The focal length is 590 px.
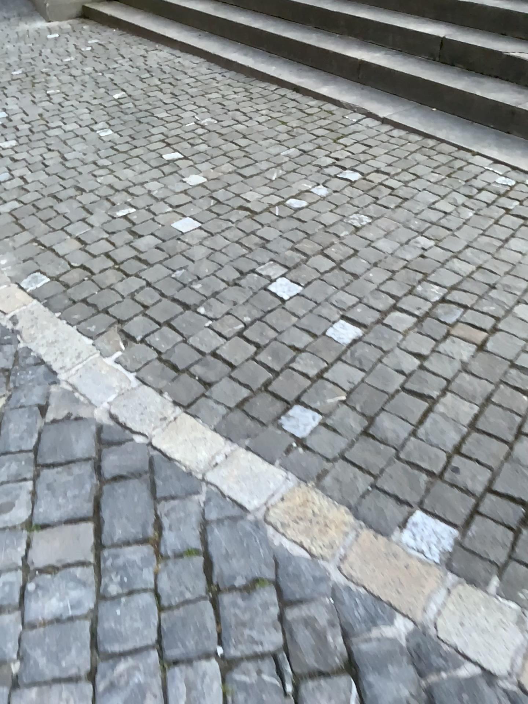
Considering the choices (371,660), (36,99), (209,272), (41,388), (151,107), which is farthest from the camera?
(36,99)

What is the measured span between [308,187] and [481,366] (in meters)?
1.40

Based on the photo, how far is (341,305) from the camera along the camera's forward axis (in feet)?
6.95

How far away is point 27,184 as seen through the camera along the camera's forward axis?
3.09 m

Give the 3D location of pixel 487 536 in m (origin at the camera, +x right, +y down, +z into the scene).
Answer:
(0.54, 0.46, 1.41)

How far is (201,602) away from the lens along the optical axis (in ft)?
4.29

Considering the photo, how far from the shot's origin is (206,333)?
2.03 m

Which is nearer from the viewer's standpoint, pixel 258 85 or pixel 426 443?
pixel 426 443

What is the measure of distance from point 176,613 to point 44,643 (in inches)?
10.9

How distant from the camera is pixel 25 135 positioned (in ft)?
12.0

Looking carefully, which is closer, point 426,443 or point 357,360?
point 426,443

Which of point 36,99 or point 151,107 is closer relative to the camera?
point 151,107

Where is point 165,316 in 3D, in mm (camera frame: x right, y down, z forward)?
(-351, -101, 2109)

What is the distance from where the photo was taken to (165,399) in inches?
71.0

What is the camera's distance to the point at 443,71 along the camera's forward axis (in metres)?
3.60

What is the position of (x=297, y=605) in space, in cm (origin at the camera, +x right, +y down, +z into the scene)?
(8, 58, 130)

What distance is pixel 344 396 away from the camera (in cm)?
178

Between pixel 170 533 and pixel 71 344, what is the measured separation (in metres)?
0.87

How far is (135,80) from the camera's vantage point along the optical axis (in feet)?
14.6

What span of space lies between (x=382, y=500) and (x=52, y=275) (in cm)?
161

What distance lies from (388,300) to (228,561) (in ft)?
3.73

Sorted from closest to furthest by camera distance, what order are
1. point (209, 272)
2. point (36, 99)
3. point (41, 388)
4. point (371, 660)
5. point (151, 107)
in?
point (371, 660) < point (41, 388) < point (209, 272) < point (151, 107) < point (36, 99)

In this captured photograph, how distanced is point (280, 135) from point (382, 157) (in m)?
0.66
